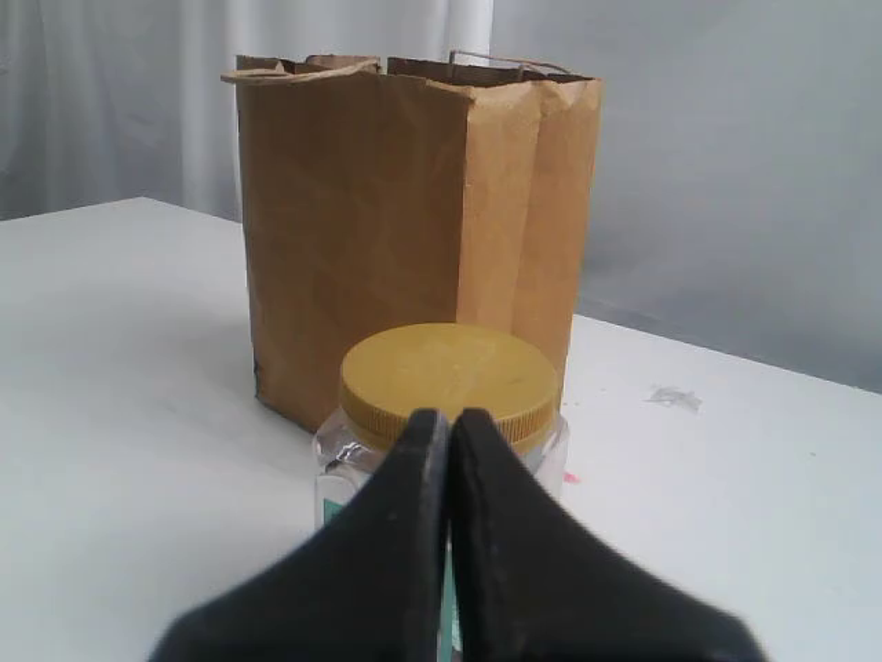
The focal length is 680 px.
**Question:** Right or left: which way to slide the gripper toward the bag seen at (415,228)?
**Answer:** Left.

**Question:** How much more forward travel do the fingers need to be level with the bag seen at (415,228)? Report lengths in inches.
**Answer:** 11.1 in.

